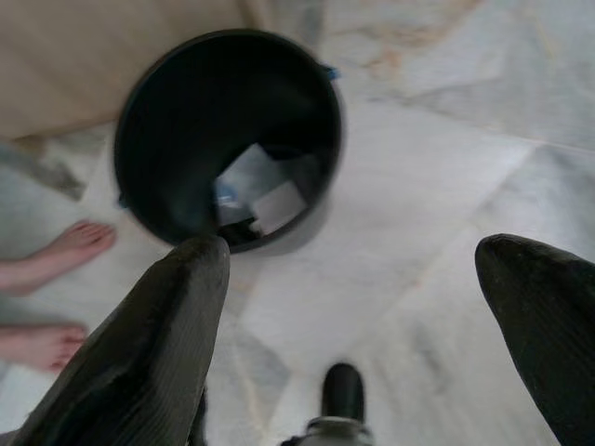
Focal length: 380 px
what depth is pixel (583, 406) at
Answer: 2.5 inches
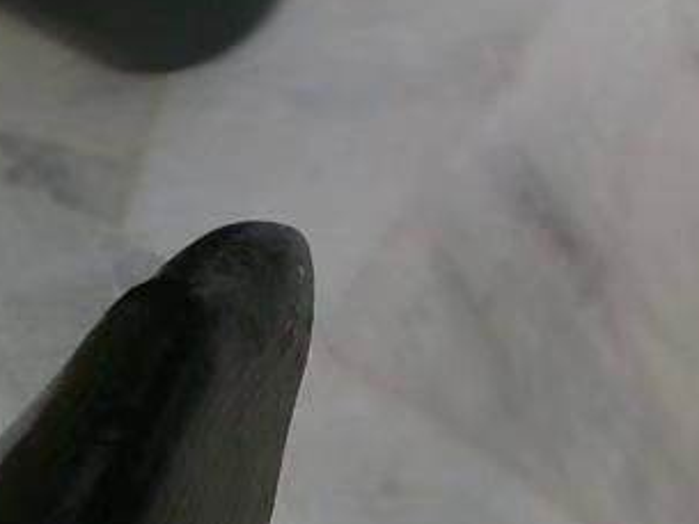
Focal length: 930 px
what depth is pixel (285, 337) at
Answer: 3.8 inches
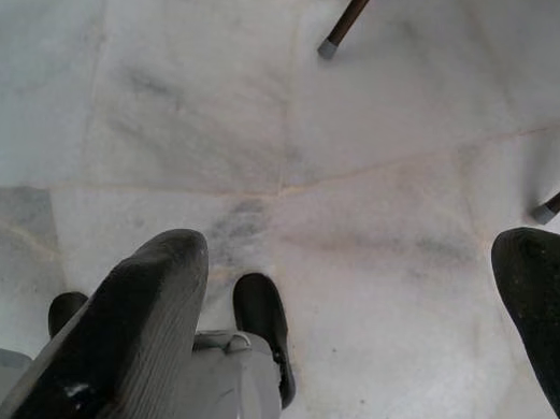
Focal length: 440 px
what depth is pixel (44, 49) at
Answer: 28.6 inches
